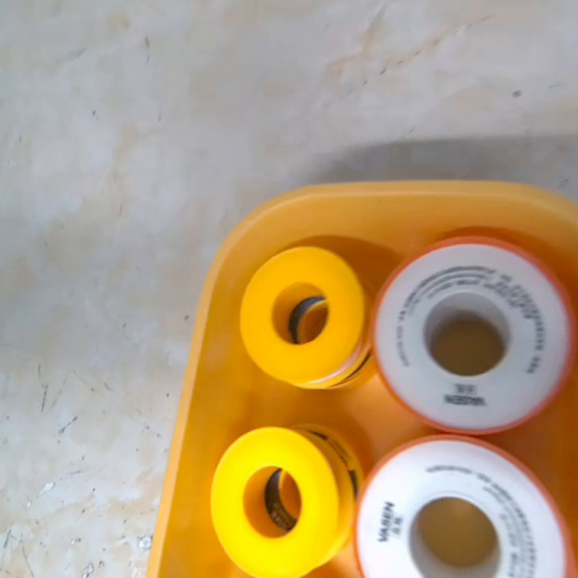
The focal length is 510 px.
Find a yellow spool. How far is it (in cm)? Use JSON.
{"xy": [314, 350], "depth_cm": 21.9}
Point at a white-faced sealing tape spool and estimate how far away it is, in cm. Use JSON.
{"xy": [472, 280], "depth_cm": 19.5}
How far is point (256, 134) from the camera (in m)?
0.310
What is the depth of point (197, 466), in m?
0.221
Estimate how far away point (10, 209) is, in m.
0.385
